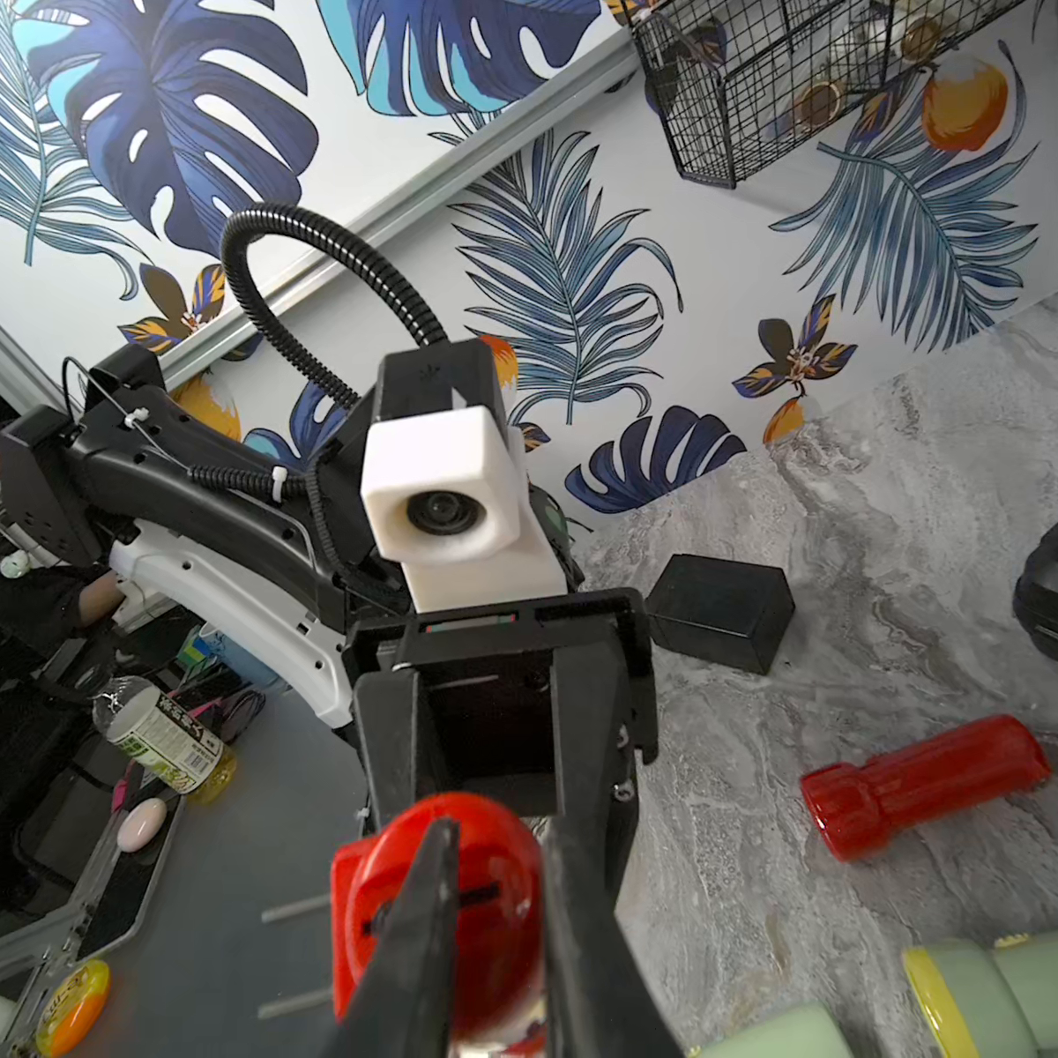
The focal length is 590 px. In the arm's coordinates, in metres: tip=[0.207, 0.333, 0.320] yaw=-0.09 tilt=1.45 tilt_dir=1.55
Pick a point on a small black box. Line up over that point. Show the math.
Small black box: pixel (723, 604)
Where the gripper would land: below the picture
Error right in the picture ≈ 0.044 m
Error up in the picture ≈ 0.307 m
Picture right, in the arm's axes = (cos(yaw), sin(yaw)) = (cos(-0.09), sin(-0.09)) = (0.996, -0.090)
Picture up, in the arm's axes = (-sin(yaw), cos(yaw)) = (0.090, 0.996)
Move = error right × picture right + error up × picture up = 0.044 × (0.996, -0.090) + 0.307 × (0.090, 0.996) = (0.071, 0.302) m
Goal = tip + move = (0.207, 0.333) + (0.071, 0.302) = (0.278, 0.635) m
Length of the move = √(0.071² + 0.302²) = 0.310 m
Lined up before moving (within 0.02 m)? 0.310 ≥ 0.02, so no
